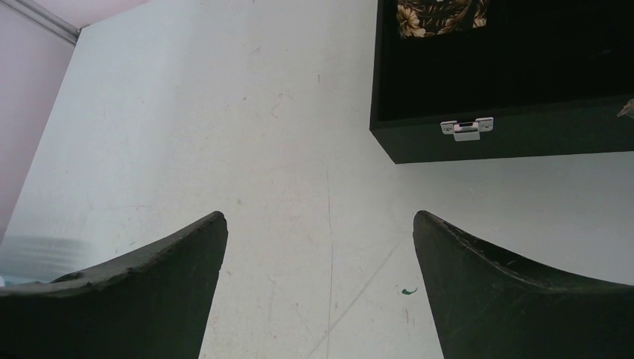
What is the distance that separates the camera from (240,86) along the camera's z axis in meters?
0.420

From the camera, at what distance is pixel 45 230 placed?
0.530 m

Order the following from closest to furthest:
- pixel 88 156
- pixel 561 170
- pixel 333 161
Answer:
pixel 561 170, pixel 333 161, pixel 88 156

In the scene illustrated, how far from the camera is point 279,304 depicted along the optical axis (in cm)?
30.5

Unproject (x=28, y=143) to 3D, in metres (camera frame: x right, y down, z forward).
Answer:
(-0.626, -0.077, 0.685)

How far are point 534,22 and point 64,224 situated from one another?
66.7cm

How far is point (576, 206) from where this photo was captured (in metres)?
0.225

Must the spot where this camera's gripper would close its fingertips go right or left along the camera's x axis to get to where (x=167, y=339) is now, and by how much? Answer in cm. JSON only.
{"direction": "left", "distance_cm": 4.3}

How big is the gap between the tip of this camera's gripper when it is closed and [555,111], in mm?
146

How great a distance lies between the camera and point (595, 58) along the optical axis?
23.5 cm

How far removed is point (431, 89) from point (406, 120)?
5.6 cm

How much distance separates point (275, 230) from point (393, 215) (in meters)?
0.122

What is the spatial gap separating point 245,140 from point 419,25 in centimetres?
22.8

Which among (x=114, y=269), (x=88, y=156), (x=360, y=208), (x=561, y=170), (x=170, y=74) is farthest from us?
(x=88, y=156)

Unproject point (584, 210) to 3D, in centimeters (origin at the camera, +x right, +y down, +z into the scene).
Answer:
(18.5, 2.1, 22.2)

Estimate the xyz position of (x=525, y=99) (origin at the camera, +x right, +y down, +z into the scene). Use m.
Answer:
(0.157, -0.062, 0.243)

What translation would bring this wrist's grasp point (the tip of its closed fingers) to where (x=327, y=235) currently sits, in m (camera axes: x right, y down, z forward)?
(0.008, 0.034, 0.154)

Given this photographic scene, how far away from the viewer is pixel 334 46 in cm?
36.8

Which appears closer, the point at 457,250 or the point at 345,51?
the point at 457,250

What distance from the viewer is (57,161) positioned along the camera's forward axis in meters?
0.583

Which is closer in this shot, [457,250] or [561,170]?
[457,250]

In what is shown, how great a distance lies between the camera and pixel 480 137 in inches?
8.62

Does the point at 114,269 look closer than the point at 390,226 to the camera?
Yes

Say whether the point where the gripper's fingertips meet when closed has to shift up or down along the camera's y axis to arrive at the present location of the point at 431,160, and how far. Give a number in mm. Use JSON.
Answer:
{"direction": "up", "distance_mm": 35}

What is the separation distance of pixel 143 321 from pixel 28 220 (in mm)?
681

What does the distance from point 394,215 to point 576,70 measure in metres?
0.175

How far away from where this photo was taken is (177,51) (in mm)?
510
